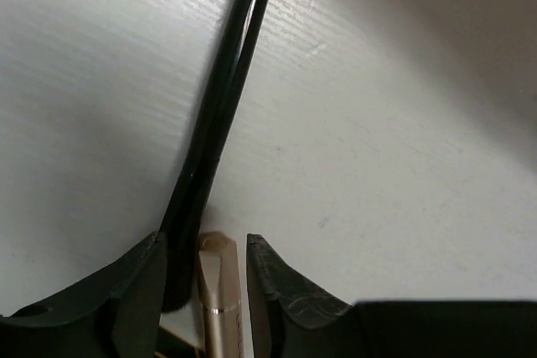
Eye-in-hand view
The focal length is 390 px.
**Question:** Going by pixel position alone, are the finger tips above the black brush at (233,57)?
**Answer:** No.

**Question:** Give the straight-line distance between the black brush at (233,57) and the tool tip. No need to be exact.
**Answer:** Looks like 3 in.

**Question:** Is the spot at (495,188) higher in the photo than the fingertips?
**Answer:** Yes.

